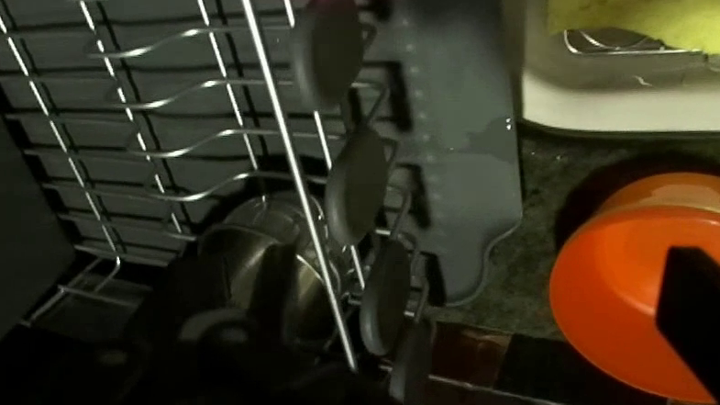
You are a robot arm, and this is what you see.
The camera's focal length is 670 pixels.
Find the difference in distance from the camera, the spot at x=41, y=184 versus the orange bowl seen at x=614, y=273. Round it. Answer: Approx. 6 in
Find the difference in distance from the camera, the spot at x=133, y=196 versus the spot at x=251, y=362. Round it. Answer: Approx. 14 in
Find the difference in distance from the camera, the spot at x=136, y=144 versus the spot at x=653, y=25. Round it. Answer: Approx. 4 in
